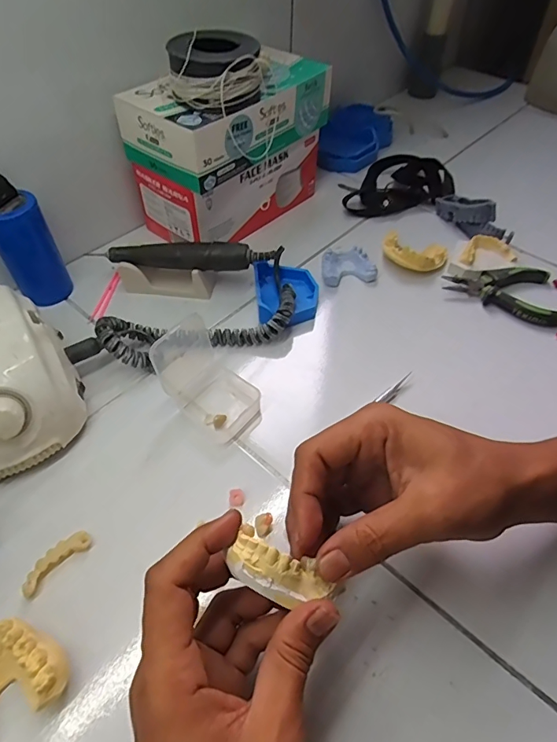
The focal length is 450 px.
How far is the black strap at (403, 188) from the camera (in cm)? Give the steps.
Endpoints: (342, 203), (451, 175)
Real size ≈ 15.1 cm
Apparent size = sqrt((451 - 342)^2 + (203 - 175)^2) = 113 px
Depth = focal length * real size / apparent size = 450 * 15.1 / 113 = 60.1 cm
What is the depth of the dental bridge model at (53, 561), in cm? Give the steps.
Endpoints: (21, 590), (87, 532)
Real size ≈ 5.9 cm
Apparent size = sqrt((87 - 21)^2 + (590 - 532)^2) = 88 px
Depth = focal length * real size / apparent size = 450 * 5.9 / 88 = 30.2 cm
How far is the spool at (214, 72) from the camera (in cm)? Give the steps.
Endpoints: (169, 76), (263, 76)
Real size ≈ 8.6 cm
Apparent size = 263 - 169 = 94 px
Depth = focal length * real size / apparent size = 450 * 8.6 / 94 = 41.2 cm
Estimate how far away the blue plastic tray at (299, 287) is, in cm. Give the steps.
Endpoints: (255, 294), (319, 294)
Real size ≈ 6.5 cm
Apparent size = 319 - 255 = 64 px
Depth = focal length * real size / apparent size = 450 * 6.5 / 64 = 45.7 cm
